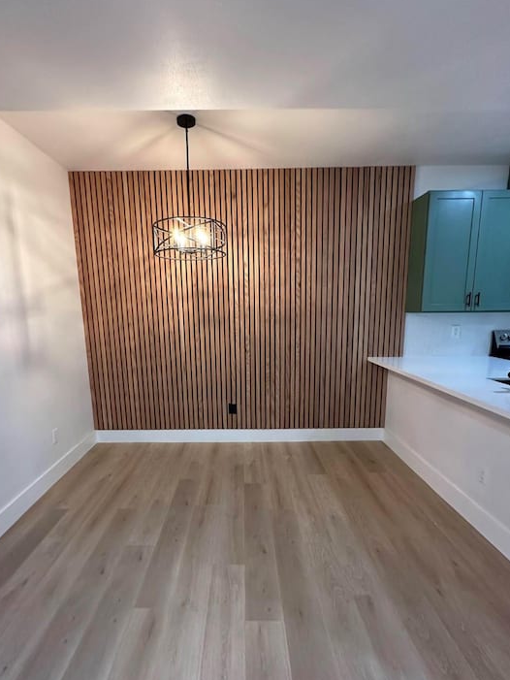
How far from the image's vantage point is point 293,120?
7.52 ft

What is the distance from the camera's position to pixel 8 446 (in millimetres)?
1995

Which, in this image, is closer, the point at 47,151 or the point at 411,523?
the point at 411,523

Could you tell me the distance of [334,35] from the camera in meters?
1.15

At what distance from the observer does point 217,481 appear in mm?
2527

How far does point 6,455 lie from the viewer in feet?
6.46

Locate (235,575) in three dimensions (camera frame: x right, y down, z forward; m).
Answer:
(-0.12, 1.36, 1.59)

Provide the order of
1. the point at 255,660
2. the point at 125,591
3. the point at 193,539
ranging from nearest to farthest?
the point at 255,660 < the point at 125,591 < the point at 193,539

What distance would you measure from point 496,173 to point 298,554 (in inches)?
158

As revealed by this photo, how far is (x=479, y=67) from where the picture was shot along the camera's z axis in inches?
52.5

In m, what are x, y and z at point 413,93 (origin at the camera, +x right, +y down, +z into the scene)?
(0.71, -1.11, 1.48)

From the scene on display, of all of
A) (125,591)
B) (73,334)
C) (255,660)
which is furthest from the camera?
(73,334)

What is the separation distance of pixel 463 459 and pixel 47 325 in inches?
142

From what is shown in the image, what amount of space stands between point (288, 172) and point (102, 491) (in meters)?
3.55

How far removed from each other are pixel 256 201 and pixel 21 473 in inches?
129

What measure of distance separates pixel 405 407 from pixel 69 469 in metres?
3.41

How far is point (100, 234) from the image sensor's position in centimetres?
316

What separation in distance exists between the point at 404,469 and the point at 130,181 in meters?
3.99

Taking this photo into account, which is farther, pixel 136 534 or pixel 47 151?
pixel 47 151

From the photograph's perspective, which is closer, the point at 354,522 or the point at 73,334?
the point at 354,522

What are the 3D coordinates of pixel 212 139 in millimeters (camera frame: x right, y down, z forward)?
(-369, -1647, 2560)

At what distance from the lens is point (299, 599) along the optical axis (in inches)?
57.4

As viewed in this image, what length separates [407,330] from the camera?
3.41 meters
